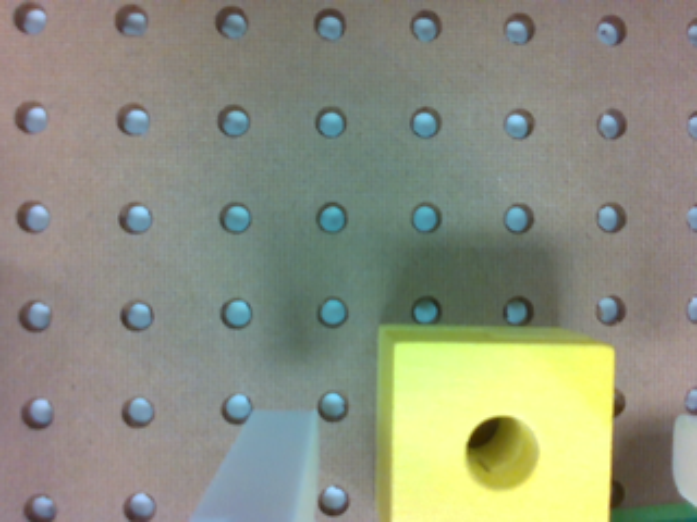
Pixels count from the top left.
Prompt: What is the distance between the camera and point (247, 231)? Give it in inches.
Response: Approximately 6.7 in.

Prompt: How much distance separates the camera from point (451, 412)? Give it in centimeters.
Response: Approximately 14.4 cm.

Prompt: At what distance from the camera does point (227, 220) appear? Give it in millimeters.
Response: Approximately 172 mm.

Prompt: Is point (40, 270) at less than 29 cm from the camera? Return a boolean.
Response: True

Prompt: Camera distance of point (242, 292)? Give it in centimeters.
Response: Approximately 17.0 cm.

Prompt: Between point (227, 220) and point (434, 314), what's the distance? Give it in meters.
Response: Approximately 0.060 m.

